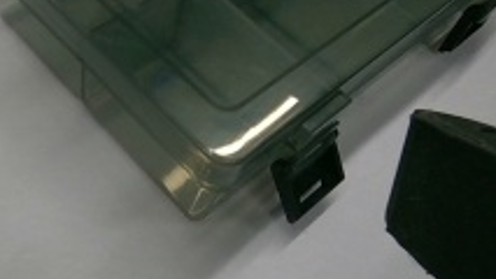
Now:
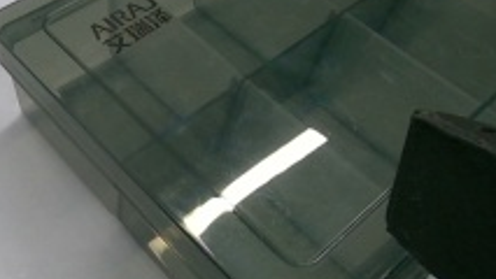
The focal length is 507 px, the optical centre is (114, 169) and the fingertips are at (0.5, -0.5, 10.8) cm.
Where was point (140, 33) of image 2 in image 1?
out of view
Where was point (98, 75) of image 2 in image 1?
out of view
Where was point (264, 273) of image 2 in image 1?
[198, 114]
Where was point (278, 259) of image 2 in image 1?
[212, 106]
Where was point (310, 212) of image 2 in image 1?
[239, 72]
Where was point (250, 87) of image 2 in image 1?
out of view
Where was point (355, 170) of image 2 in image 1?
[275, 45]
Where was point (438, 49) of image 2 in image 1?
out of view
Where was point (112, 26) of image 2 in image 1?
out of view
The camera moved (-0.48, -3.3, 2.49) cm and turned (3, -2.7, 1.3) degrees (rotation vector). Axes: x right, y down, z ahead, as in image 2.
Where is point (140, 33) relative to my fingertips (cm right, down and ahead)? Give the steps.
In image 1: out of view, so can't triangulate
Depth ≈ 16.4 cm
Right of the camera = (x − centre x) × depth ÷ focal length = (140 − 114) × 16.4 ÷ 507 = 0.8 cm
Down from the camera = (y − centre y) × depth ÷ focal length = (33 − 169) × 16.4 ÷ 507 = -4.4 cm
From the fingertips = (right, down, depth) − fingertips = (0.8, -4.4, 16.4) − (0.5, -0.5, 10.8) = (0.3, -3.9, 5.6) cm
Is that point where the fingertips would close? no
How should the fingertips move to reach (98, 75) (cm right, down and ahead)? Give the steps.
In image 1: out of view, so can't triangulate
Depth ≈ 15.3 cm
Right of the camera = (x − centre x) × depth ÷ focal length = (98 − 114) × 15.3 ÷ 507 = -0.5 cm
Down from the camera = (y − centre y) × depth ÷ focal length = (75 − 169) × 15.3 ÷ 507 = -2.8 cm
From the fingertips = (right, down, depth) − fingertips = (-0.5, -2.8, 15.3) − (0.5, -0.5, 10.8) = (-1.0, -2.3, 4.5) cm
Is that point where the fingertips would close? no
